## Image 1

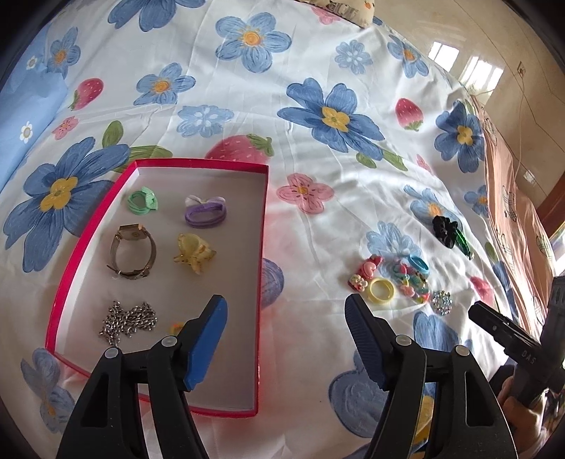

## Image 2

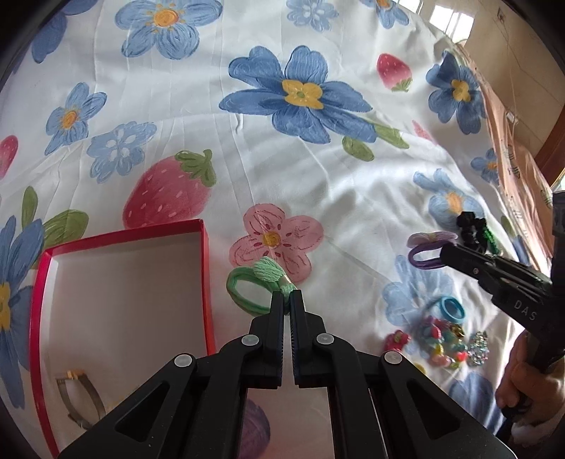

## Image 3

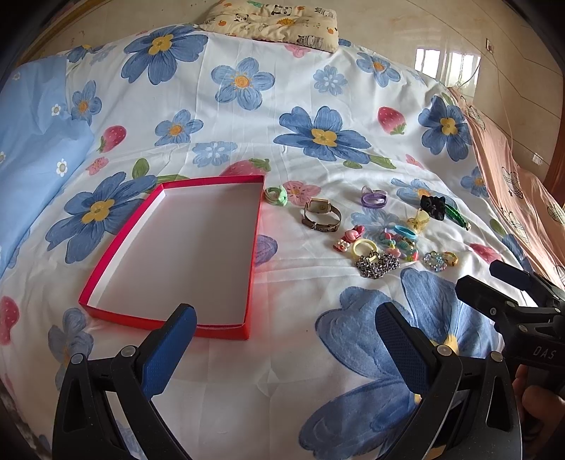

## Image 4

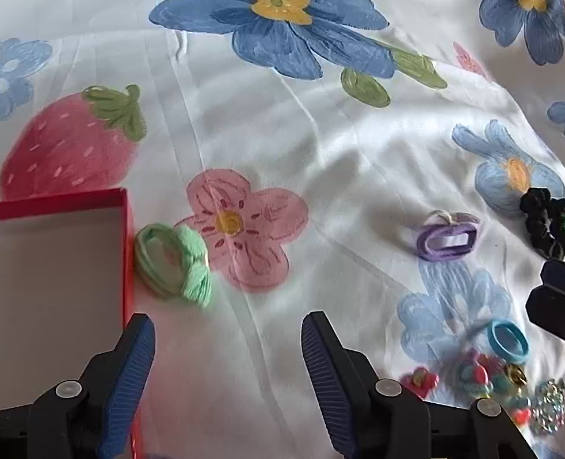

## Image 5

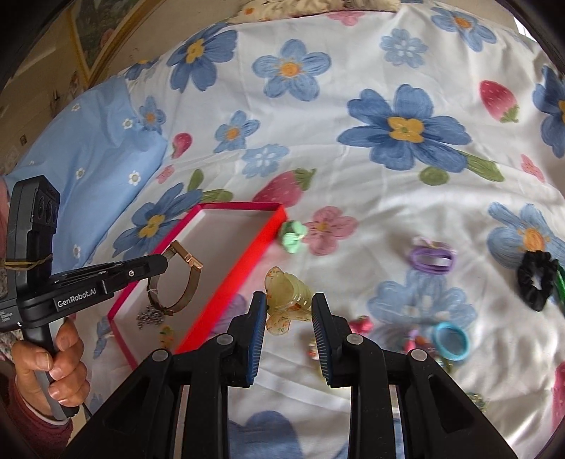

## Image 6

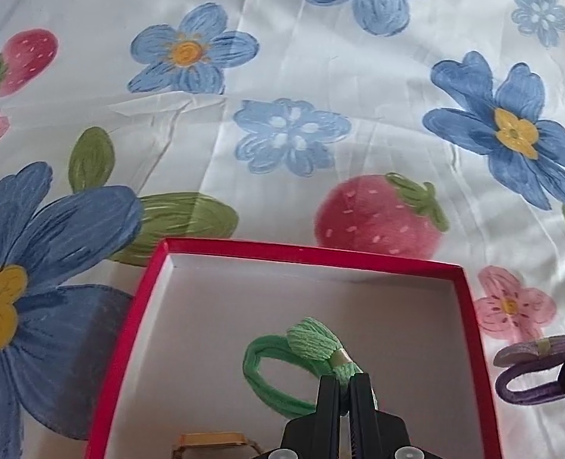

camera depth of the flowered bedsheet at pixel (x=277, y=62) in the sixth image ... 39 cm
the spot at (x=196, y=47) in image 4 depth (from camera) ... 28 cm
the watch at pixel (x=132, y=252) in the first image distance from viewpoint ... 20 cm
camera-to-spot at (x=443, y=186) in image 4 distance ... 27 cm
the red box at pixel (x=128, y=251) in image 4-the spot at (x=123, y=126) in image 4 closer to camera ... the red box at pixel (x=128, y=251) in image 4
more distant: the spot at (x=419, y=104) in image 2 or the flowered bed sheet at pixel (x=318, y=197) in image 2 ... the spot at (x=419, y=104) in image 2
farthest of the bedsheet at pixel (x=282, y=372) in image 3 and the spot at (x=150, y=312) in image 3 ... the spot at (x=150, y=312) in image 3
